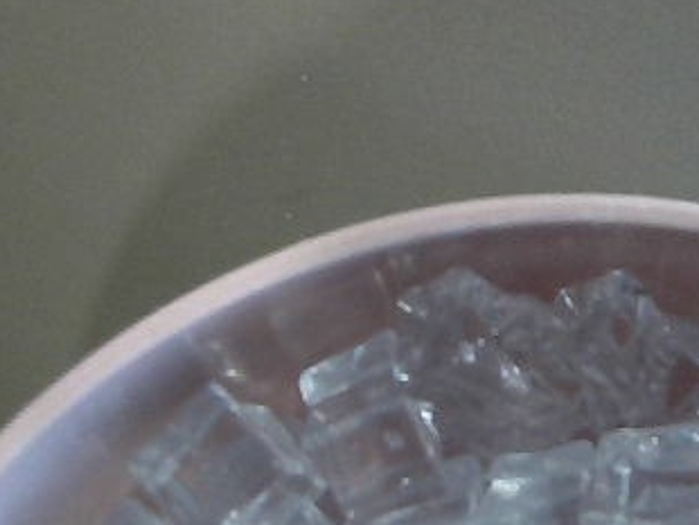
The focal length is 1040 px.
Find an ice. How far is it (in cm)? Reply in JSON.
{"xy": [224, 454], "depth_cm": 17.6}
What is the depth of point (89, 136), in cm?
22.7
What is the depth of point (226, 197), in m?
0.23
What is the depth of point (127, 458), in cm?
17.3
